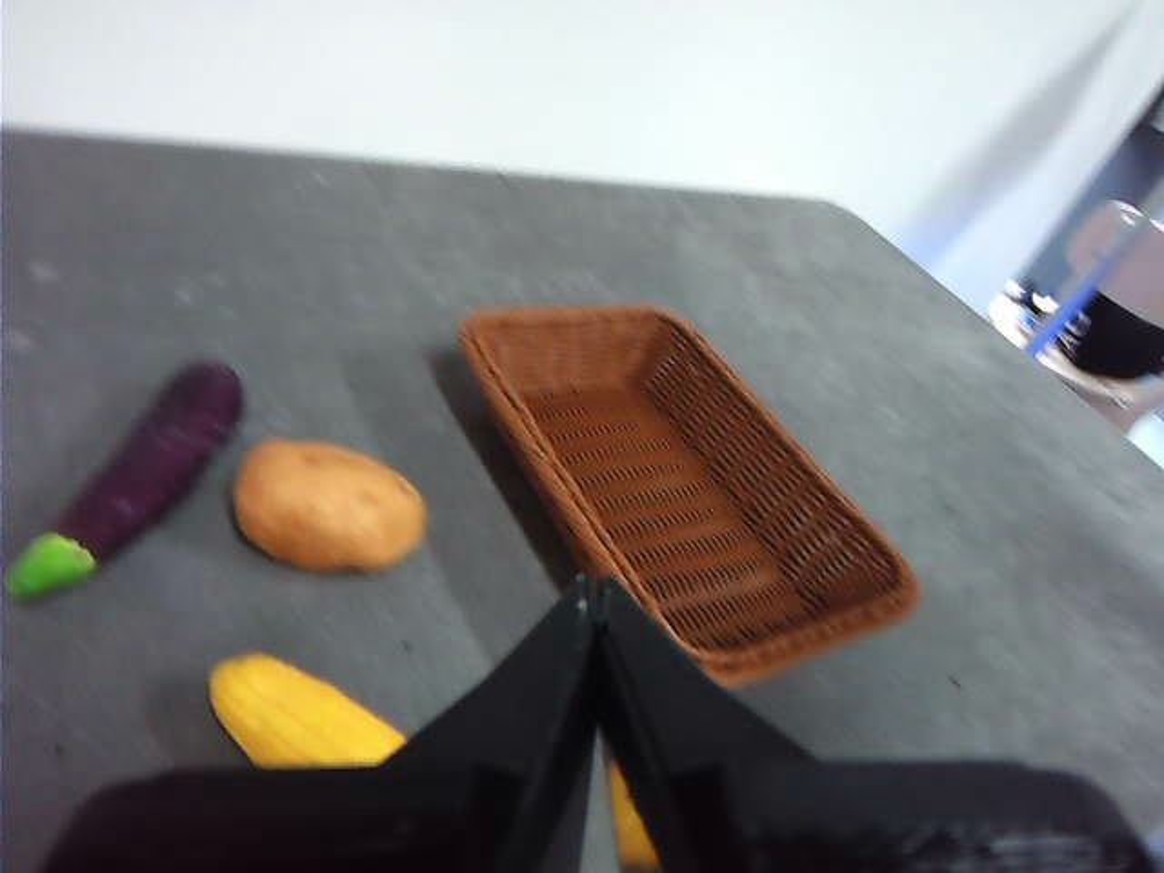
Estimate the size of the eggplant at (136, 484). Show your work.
Actual size ≈ 15.1 cm
Edge pixels: (46, 591), (233, 371)
Size in pixels = √((233 - 46)² + (591 - 371)²) = 289 px
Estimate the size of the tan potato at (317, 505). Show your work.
Actual size ≈ 9.0 cm
Edge pixels: (236, 500), (424, 512)
Size in pixels = √((424 - 236)² + (512 - 500)²) = 188 px
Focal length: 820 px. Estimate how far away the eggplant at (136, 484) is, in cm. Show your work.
Distance = focal length · actual size / size in pixels = 820 · 15.1 / 289 = 42.8 cm
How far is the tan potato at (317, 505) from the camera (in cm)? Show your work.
Distance = focal length · actual size / size in pixels = 820 · 9.0 / 188 = 39.3 cm
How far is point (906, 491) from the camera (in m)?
0.669
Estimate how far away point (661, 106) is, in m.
0.894
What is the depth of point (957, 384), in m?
0.852
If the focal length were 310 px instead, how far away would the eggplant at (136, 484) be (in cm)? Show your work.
Distance = focal length · actual size / size in pixels = 310 · 15.1 / 289 = 16.2 cm
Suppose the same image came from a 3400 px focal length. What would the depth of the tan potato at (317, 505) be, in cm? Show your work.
Distance = focal length · actual size / size in pixels = 3400 · 9.0 / 188 = 162.8 cm
